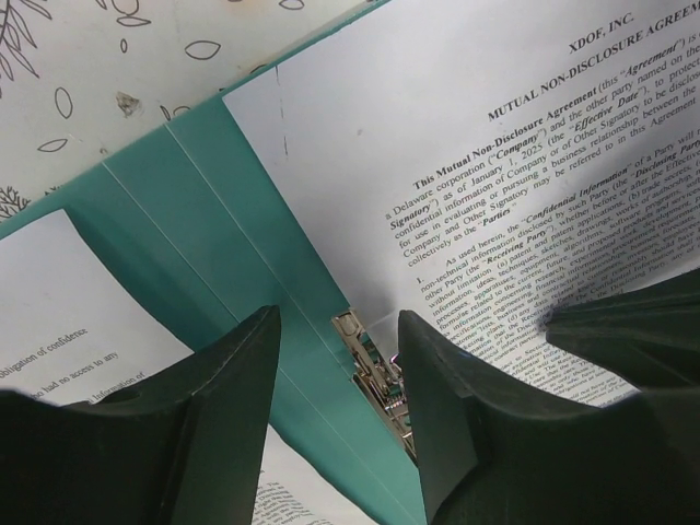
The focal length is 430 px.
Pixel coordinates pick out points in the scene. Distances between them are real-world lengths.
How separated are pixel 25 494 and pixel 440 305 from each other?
147 mm

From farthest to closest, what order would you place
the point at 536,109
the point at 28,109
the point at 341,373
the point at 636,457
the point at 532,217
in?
the point at 341,373
the point at 532,217
the point at 536,109
the point at 28,109
the point at 636,457

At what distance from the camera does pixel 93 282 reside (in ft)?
0.449

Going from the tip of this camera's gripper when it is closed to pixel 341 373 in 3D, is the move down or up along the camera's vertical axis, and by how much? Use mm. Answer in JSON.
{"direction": "down", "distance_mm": 26}

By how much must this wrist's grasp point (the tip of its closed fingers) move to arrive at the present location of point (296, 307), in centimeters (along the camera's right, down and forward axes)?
(-1.5, -0.3, 0.6)

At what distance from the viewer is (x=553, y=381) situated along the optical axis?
0.689 feet

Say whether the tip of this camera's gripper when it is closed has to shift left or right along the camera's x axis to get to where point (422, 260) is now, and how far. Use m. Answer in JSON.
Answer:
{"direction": "right", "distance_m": 0.031}

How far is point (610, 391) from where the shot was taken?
22.3cm

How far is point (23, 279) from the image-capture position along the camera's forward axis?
132 mm

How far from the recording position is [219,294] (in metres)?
0.147

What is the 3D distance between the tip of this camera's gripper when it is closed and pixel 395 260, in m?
0.029

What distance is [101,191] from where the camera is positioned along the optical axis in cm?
12.3

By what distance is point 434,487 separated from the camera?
0.090 meters

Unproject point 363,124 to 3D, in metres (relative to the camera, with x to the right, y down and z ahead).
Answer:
(0.007, -0.042, 0.127)

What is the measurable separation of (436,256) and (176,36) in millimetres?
106

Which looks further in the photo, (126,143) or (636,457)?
(126,143)

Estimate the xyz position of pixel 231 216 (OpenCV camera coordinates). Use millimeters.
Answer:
(-34, -16, 134)

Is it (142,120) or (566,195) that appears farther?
(566,195)

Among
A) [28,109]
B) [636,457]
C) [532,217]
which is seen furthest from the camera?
[532,217]

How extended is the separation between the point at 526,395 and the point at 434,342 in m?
0.035

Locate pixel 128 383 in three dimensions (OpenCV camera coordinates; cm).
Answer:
(-8.0, 4.4, 16.0)

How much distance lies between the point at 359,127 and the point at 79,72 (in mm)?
75

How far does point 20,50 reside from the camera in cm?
10.3

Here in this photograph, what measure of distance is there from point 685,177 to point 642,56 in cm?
5.6

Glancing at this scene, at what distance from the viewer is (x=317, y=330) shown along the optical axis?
0.163 m

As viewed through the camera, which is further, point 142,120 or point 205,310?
point 205,310

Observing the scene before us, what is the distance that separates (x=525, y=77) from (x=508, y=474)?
0.117 meters
